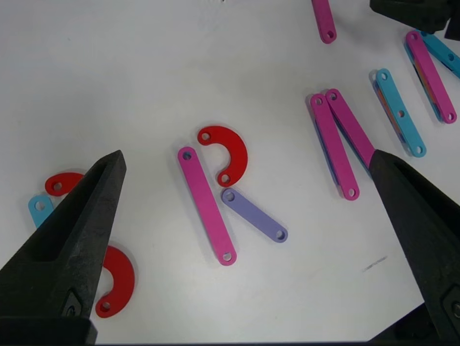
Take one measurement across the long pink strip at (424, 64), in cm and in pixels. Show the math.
Physical size ≈ 12.8 cm
Opposite edges: (409, 32), (451, 123)
Size in pixels = √((451 − 409)² + (123 − 32)²) = 100 px
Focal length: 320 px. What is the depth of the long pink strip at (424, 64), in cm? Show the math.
Distance = focal length × physical size / size in pixels = 320 × 12.8 / 100 = 41.0 cm
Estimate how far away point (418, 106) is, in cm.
40.5
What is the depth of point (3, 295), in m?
0.067
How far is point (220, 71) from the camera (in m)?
0.356
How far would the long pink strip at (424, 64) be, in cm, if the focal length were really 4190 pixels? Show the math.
Distance = focal length × physical size / size in pixels = 4190 × 12.8 / 100 = 536.3 cm
